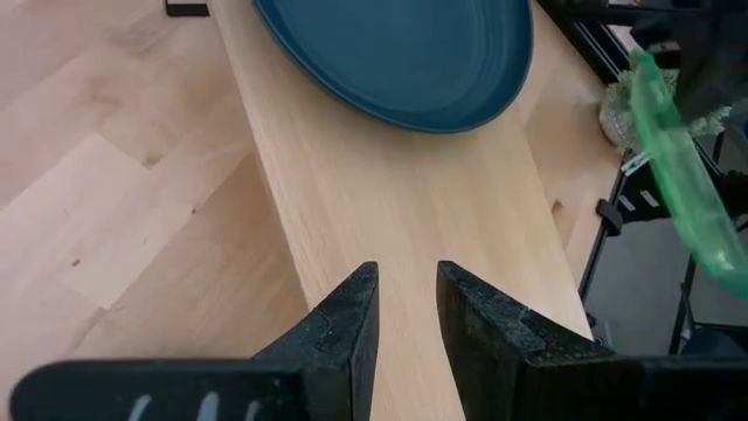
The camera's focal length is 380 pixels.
Which way the translucent lime-green plate near column 679, row 156 moves to reach the dark plate near column 422, row 60, left or right in the image: left.
The translucent lime-green plate near column 679, row 156 is the target; the vertical direction the dark plate near column 422, row 60 needs to travel in the image is down.
